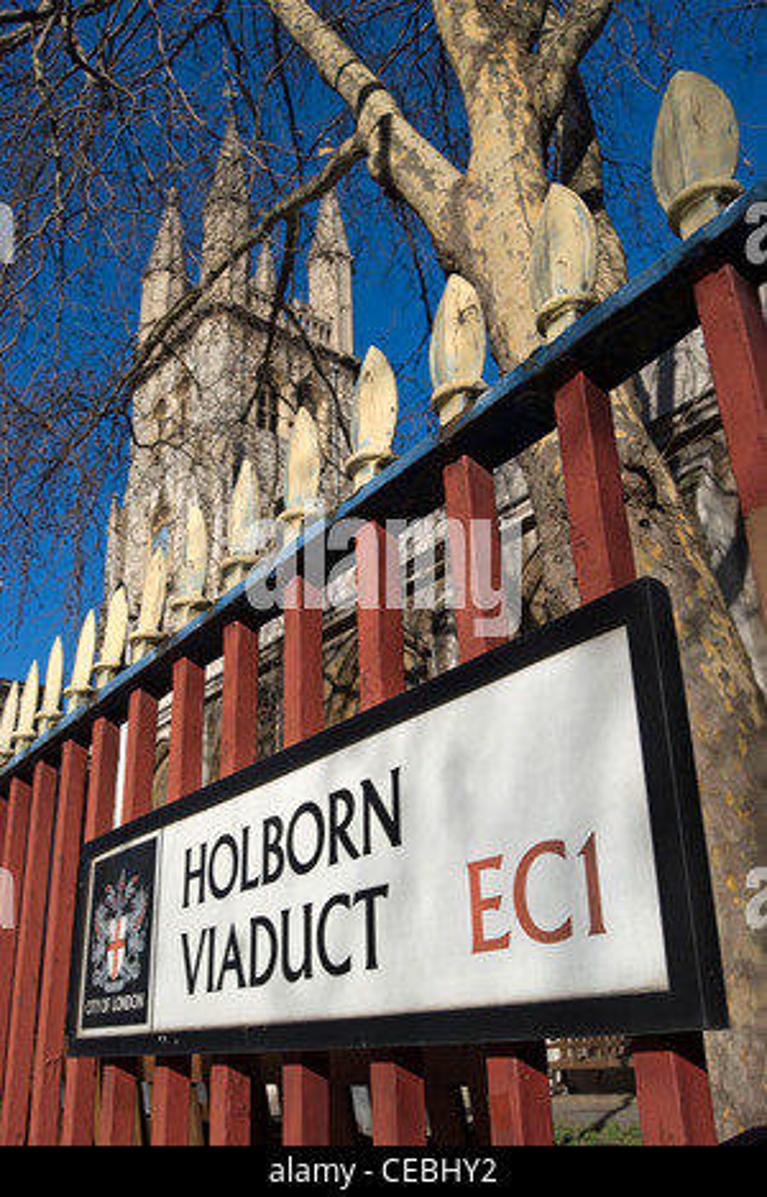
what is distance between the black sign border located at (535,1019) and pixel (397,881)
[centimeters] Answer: About 25 centimetres
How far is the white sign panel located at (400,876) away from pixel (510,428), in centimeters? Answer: About 55 centimetres
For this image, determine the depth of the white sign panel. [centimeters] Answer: About 156 centimetres
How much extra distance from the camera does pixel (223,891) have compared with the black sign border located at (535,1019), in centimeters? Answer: About 48 centimetres
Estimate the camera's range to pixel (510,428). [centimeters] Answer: About 167 centimetres
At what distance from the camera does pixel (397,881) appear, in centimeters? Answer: About 156 centimetres
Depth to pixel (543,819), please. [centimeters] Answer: About 141 centimetres
